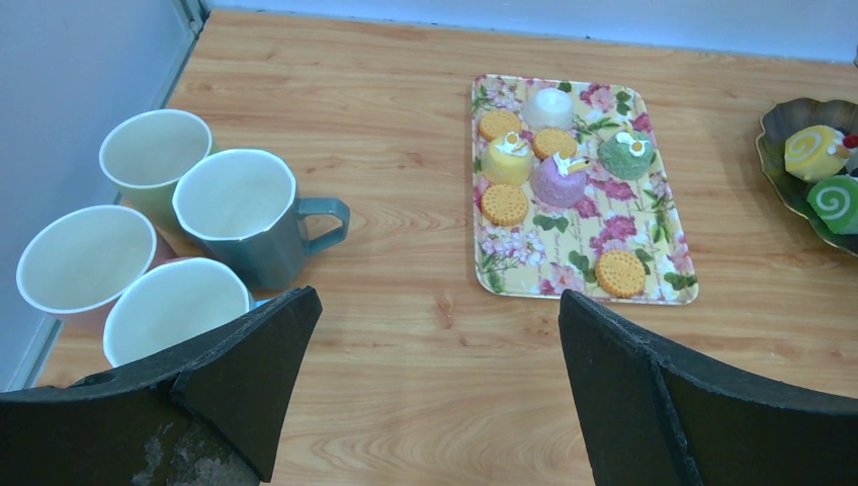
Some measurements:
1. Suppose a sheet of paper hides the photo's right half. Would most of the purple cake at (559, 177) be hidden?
Yes.
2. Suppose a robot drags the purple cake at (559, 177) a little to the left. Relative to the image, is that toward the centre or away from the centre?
Toward the centre.
